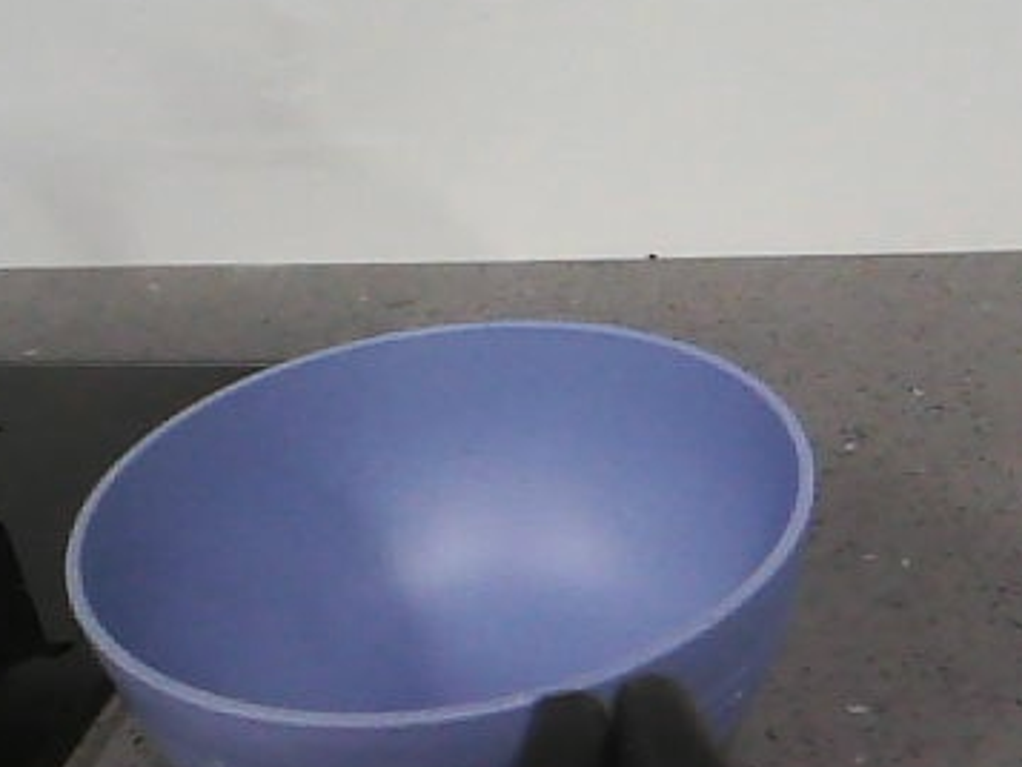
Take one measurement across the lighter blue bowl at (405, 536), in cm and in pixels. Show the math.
Physical size ~ 14.4 cm
Edges: (141, 726), (785, 407)
Size in pixels = sqrt((785 - 141)**2 + (726 - 407)**2) = 719 px
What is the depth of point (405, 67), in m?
0.554
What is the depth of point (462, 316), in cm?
53.9
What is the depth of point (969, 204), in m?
0.547
